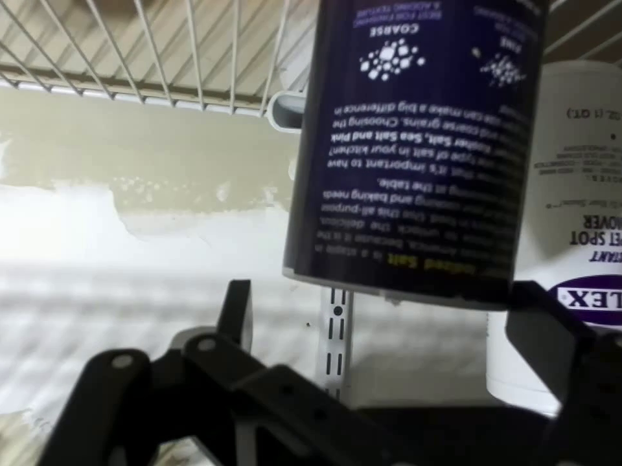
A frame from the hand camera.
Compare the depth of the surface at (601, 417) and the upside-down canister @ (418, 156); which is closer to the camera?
the surface at (601, 417)

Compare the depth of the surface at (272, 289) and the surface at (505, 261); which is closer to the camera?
the surface at (505, 261)

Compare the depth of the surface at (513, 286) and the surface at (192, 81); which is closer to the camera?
the surface at (513, 286)

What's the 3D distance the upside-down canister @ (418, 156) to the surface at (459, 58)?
0.029 m

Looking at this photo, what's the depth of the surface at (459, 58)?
0.135 m

